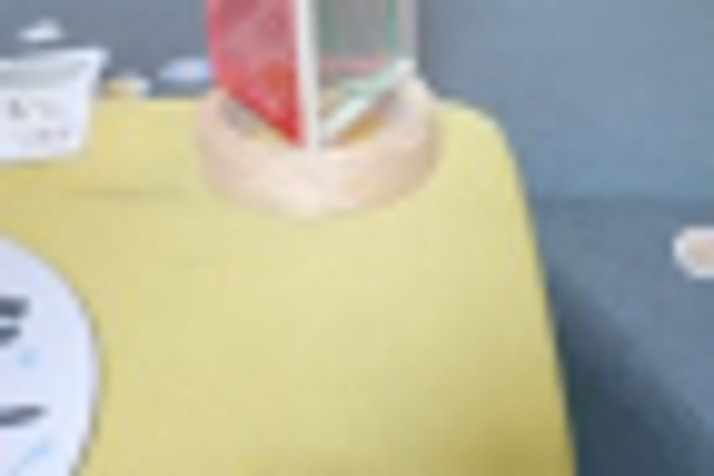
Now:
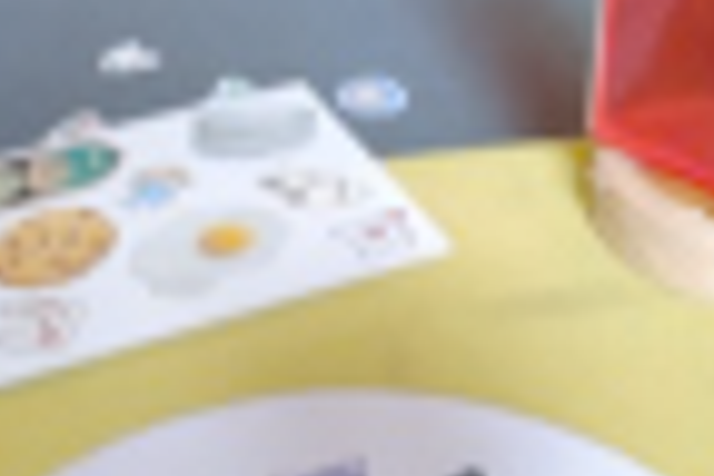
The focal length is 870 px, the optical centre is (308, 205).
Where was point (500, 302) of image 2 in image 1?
[84, 188]
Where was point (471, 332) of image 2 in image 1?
[47, 202]
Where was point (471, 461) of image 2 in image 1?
out of view
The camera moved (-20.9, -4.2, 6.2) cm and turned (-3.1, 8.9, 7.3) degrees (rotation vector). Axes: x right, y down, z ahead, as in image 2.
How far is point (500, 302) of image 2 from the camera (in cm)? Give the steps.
Match in image 1: (84, 188)
Lens distortion: small
Corrected for the turn = (84, 188) rotated by (3.1, -8.9, -7.3) degrees = (-71, 178)
Shift in x = -71 - 500 = -571 px
Pixels from centre = -71 - 308 = -379 px
Depth = (focal length * move right - pixels from centre * move ahead) / shift = (870 * (-20.9) - (-379) * 6.2) / (-571) = (-18183 - (-2349.8)) / (-571) = -15833.2 / (-571) = 27.7 cm
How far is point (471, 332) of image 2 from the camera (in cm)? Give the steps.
Match in image 1: (47, 202)
Lens distortion: too large to triangulate
Depth ≈ 26.3 cm
